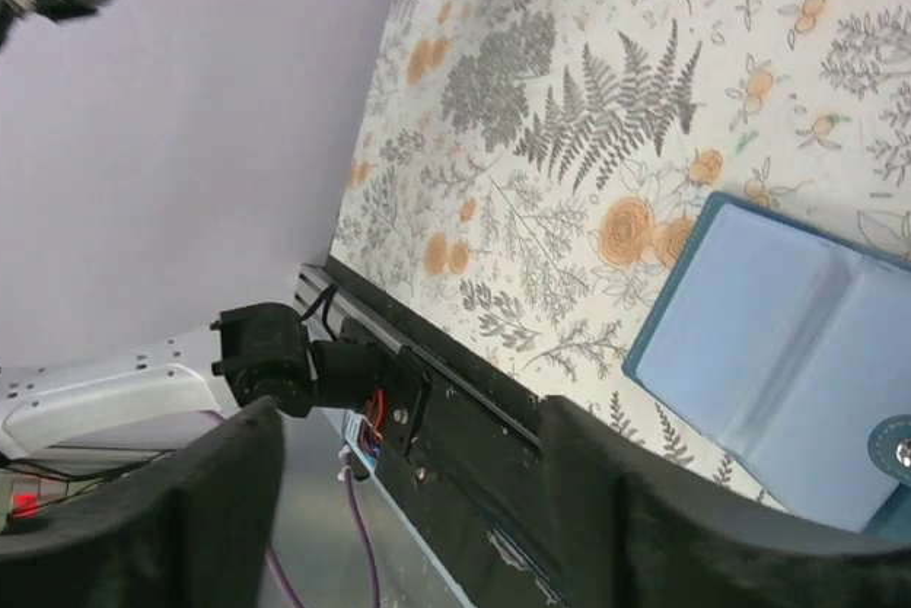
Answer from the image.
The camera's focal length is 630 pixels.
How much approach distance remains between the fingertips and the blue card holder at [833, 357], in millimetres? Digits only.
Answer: 63
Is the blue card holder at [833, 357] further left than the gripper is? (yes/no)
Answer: no
